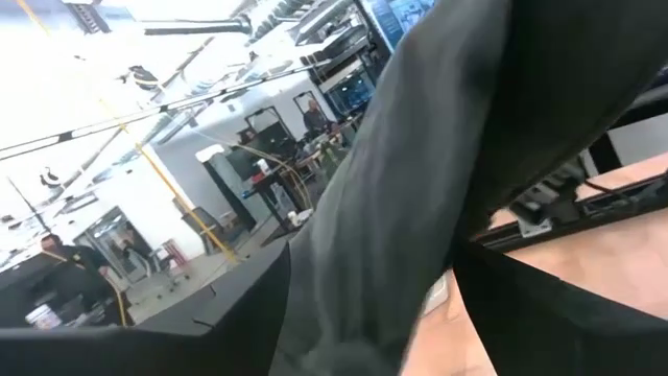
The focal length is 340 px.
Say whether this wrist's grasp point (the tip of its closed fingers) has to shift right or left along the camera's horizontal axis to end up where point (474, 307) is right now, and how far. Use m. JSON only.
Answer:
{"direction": "right", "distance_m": 0.028}

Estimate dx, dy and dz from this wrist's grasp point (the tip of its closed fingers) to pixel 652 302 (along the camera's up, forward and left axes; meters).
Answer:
(-0.121, 0.314, -0.389)

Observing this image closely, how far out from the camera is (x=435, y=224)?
9.4 cm

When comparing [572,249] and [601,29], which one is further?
[572,249]

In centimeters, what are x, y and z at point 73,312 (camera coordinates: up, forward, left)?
(-74.2, 205.1, 161.5)

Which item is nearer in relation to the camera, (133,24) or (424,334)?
(424,334)

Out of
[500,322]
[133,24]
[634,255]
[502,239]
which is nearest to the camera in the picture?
[500,322]

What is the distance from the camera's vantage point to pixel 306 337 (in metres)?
0.11

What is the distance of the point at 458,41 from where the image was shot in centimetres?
8.7

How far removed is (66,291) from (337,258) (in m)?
2.64

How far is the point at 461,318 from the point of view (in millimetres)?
579

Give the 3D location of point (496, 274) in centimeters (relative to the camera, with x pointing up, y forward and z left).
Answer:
(-2.0, 8.0, -3.8)

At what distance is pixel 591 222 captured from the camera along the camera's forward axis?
0.59m

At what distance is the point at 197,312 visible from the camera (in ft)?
0.20

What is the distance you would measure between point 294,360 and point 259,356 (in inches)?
1.66

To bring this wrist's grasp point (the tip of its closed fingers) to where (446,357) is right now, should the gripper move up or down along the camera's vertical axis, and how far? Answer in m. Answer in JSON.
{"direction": "down", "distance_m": 0.240}

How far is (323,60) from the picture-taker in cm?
493.6

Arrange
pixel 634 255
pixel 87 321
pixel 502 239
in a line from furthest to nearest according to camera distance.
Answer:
pixel 87 321 > pixel 502 239 > pixel 634 255

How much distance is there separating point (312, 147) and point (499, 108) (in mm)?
4938

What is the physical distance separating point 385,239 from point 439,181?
0.91 inches

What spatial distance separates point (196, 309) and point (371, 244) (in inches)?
2.11

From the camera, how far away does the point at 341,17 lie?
16.125 ft

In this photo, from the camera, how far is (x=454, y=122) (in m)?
0.09

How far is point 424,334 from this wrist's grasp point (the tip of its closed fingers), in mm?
556

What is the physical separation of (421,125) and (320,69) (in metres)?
5.17

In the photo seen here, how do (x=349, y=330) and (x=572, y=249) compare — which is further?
(x=572, y=249)

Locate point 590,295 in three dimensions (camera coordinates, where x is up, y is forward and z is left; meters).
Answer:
(-0.020, 0.066, -0.050)
